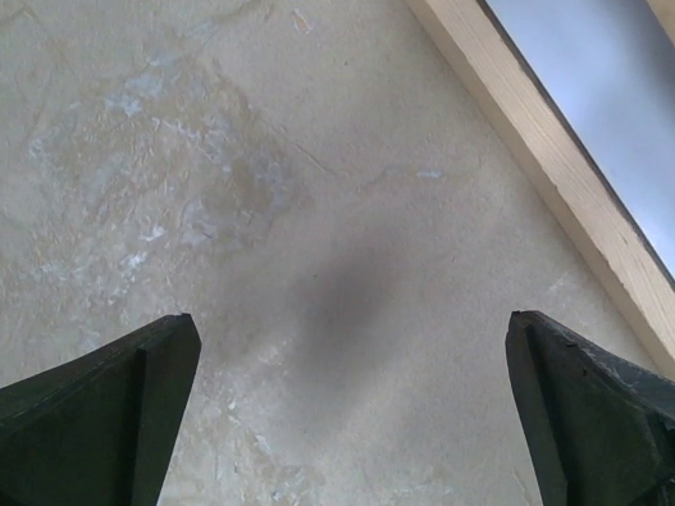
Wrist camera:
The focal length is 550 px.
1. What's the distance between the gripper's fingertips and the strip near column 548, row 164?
Looks like 3.9 in.
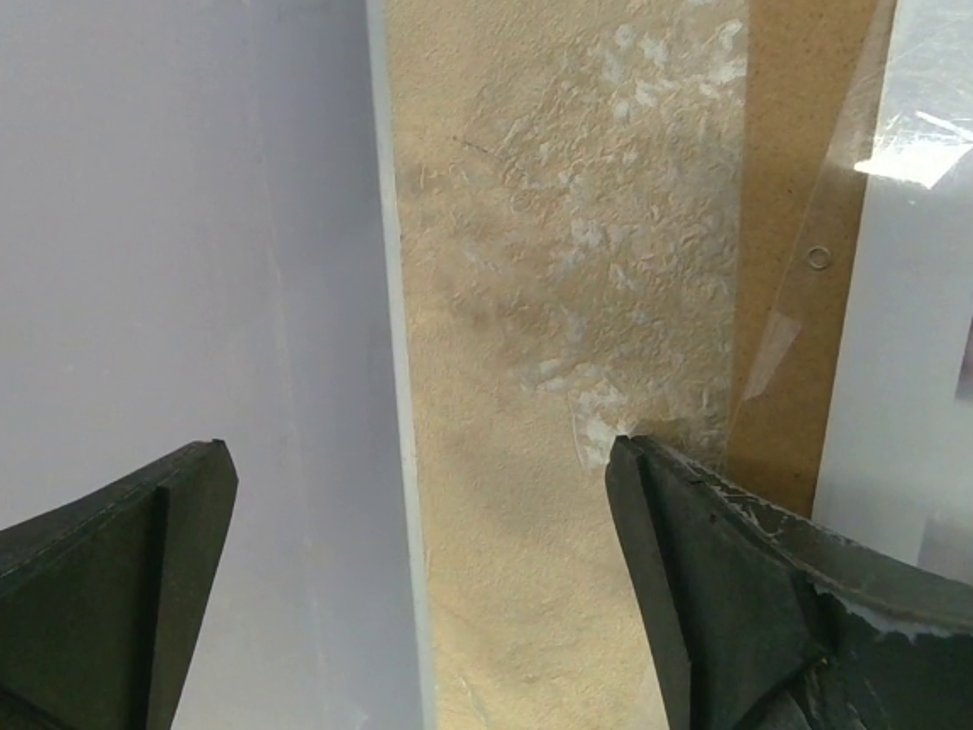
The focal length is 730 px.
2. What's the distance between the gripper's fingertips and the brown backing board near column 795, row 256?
Looks like 3.1 in.
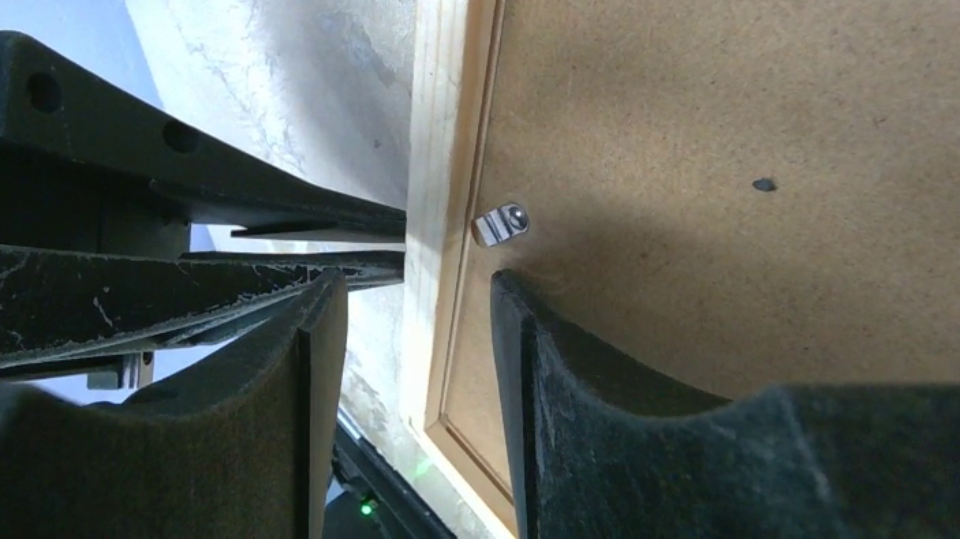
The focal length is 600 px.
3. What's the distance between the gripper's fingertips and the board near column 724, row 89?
Looks like 3.3 in.
